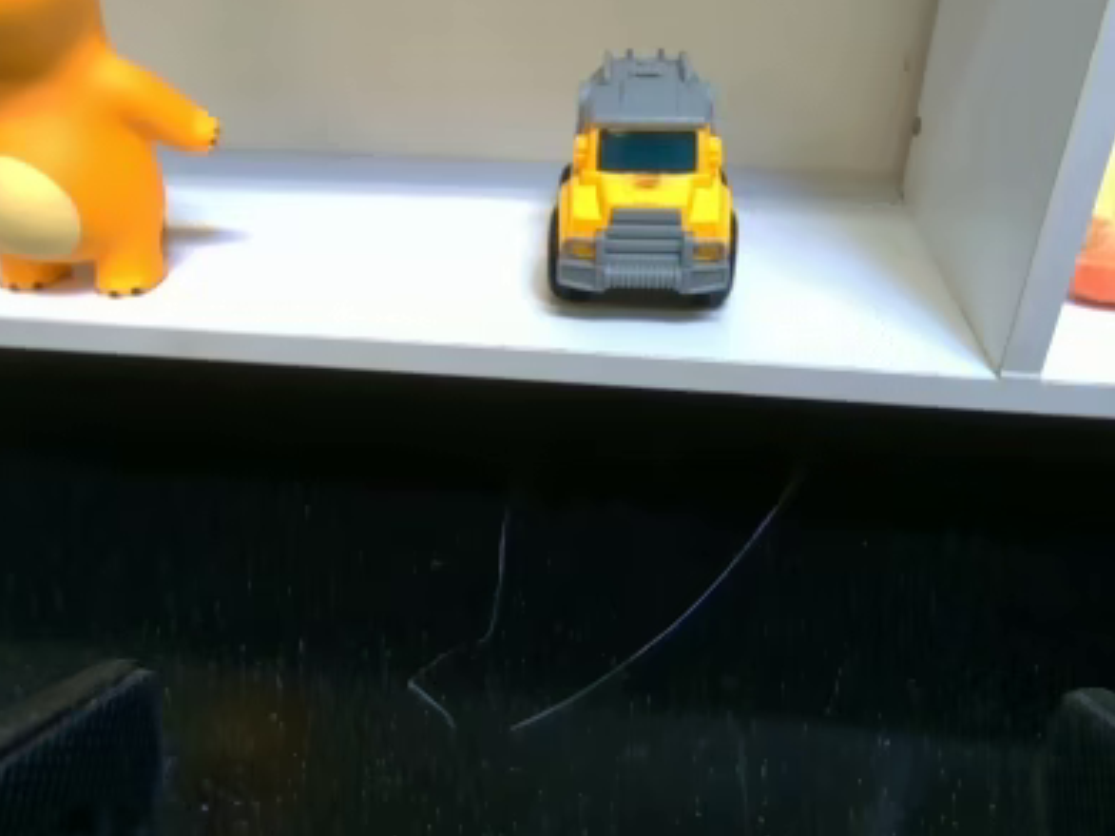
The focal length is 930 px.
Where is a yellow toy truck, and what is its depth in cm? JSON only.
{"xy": [645, 221], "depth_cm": 29.0}
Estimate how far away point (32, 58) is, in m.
0.284
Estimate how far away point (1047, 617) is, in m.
0.324
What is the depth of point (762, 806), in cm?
26.2
